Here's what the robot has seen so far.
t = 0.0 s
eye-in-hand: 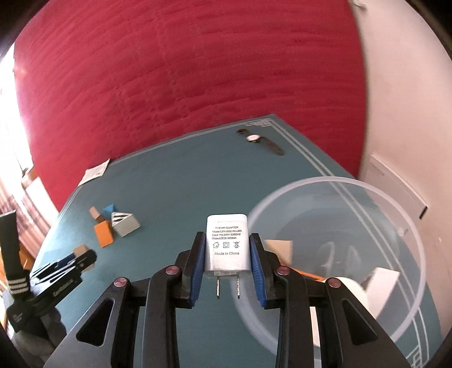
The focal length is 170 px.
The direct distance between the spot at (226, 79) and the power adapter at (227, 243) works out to 53 centimetres.
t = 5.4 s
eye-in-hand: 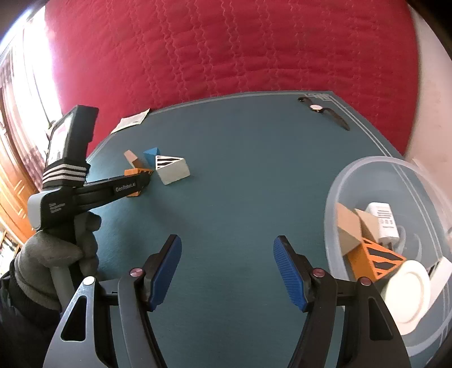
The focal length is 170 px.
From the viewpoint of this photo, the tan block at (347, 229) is 10 centimetres away.
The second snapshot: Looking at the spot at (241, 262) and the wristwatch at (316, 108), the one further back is the wristwatch at (316, 108).
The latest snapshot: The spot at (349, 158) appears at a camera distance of 21 centimetres.
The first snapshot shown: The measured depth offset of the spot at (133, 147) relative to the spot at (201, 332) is 43 centimetres.
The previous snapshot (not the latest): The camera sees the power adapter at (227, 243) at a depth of 11 centimetres.
